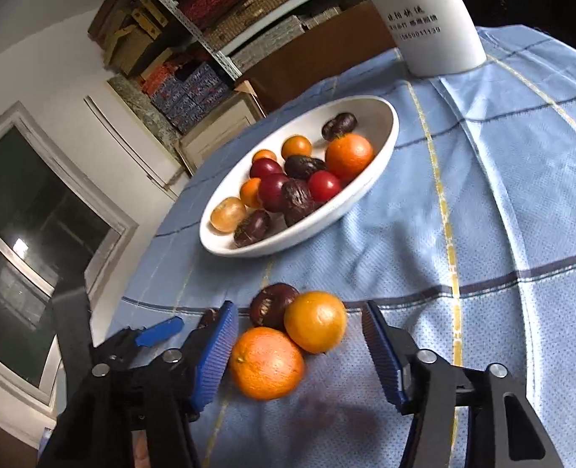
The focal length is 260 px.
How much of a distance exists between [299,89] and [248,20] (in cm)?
44.0

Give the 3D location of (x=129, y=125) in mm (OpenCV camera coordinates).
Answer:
(-977, -665, 1269)

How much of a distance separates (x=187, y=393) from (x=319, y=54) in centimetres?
124.5

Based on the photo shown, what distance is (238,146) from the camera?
623mm

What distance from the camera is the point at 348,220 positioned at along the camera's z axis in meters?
0.21

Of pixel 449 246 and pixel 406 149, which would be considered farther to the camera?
pixel 406 149

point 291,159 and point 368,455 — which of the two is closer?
point 368,455

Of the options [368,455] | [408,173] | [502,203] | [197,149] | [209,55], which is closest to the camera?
[368,455]

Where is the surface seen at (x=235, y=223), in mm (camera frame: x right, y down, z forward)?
(-59, -12, 289)

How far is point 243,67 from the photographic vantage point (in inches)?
44.20

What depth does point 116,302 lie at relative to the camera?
1.07m

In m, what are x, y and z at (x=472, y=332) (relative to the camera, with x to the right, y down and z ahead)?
(0.093, 0.050, 0.100)

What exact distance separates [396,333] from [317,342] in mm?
58

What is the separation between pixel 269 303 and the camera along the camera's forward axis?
0.18 metres

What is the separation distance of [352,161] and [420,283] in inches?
4.48

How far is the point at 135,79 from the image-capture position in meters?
1.29

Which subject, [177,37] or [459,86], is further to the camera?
[177,37]

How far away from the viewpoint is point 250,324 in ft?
0.67

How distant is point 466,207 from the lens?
0.15m

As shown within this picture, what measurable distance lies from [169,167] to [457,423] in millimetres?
1724

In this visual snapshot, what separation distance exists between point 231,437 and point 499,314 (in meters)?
0.19

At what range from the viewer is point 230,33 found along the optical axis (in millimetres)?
948

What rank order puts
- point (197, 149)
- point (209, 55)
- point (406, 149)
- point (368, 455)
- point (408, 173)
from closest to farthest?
point (368, 455)
point (408, 173)
point (406, 149)
point (209, 55)
point (197, 149)
